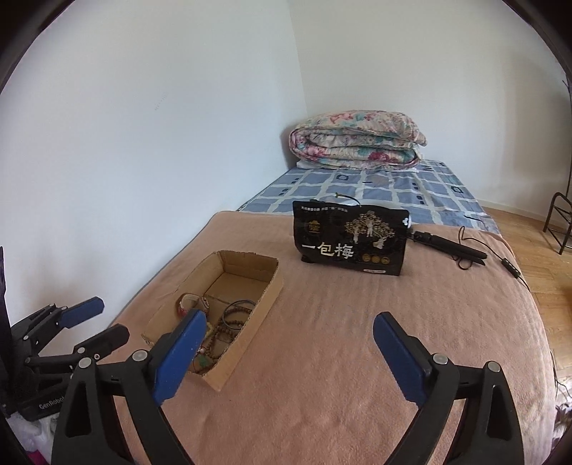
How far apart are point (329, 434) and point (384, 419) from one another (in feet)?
0.25

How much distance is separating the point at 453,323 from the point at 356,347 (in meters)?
0.19

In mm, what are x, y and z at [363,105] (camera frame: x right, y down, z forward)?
(539, -1014, 1252)

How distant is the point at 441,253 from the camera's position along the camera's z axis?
17.76 inches

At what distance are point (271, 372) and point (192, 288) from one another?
0.24 m

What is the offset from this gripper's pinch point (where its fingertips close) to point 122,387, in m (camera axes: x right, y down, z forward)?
(-0.059, 0.012, -0.080)

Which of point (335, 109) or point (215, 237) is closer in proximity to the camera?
point (215, 237)

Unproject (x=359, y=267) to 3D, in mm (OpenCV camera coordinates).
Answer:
(150, 39, 443)

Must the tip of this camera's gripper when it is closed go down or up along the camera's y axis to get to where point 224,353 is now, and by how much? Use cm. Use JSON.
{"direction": "down", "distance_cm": 10.5}

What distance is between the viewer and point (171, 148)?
53.3 cm

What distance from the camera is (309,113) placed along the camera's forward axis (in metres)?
1.43

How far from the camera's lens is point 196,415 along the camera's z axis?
238 millimetres

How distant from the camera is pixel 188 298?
0.41m

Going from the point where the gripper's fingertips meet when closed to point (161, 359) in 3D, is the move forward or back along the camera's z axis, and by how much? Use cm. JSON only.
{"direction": "back", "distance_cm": 6.1}

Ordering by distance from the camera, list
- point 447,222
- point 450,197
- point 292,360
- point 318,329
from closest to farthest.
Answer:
point 292,360 < point 318,329 < point 447,222 < point 450,197

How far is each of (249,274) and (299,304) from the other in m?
0.13

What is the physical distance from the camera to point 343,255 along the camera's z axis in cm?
44.8

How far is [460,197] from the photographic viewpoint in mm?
721

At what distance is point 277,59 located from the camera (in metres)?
0.93

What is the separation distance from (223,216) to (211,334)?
0.48 metres

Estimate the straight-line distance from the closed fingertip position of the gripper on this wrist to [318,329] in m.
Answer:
0.25

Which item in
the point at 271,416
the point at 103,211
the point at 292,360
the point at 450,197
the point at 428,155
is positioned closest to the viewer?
the point at 271,416

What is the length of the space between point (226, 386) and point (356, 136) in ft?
3.86

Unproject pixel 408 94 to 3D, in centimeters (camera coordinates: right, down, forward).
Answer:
(83.8, -106.6, 106.8)

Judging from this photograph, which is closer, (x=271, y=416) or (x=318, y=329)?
(x=271, y=416)

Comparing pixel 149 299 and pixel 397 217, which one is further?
pixel 149 299

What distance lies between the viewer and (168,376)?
0.07m
